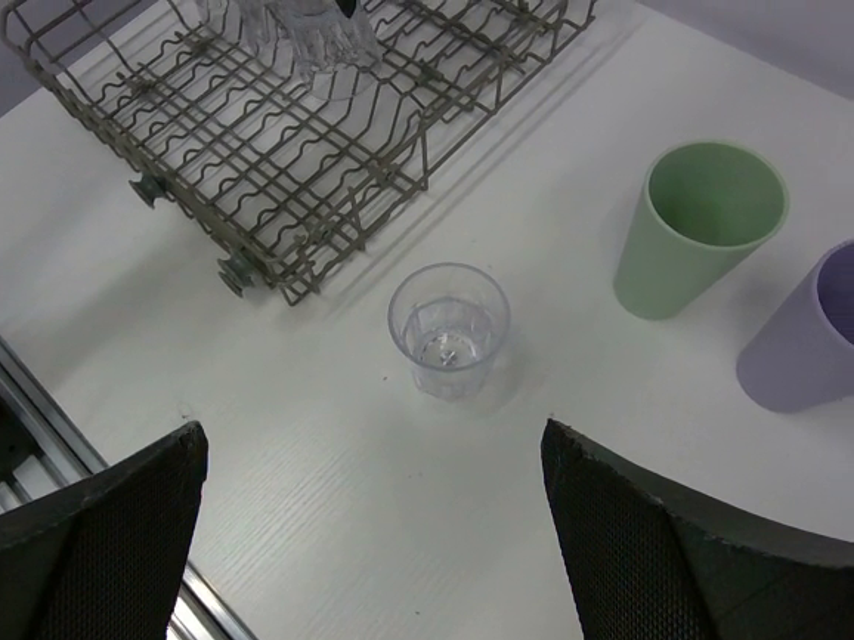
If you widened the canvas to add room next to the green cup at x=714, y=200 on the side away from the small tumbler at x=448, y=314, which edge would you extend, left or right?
Right

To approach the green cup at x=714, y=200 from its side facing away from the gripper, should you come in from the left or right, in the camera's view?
Right

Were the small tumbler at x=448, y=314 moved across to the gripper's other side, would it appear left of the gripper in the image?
Yes

